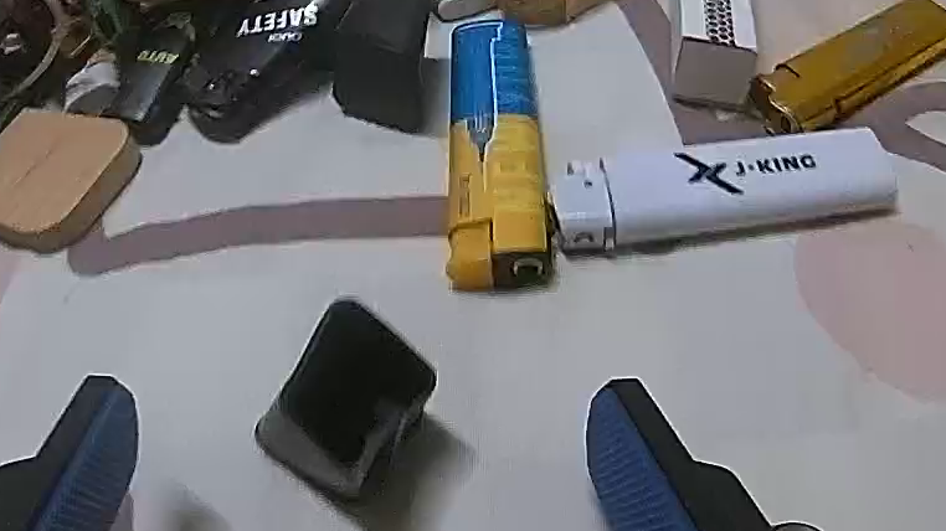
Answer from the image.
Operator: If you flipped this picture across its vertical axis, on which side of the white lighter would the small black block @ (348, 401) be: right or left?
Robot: right
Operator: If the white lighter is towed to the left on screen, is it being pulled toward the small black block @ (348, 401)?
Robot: yes
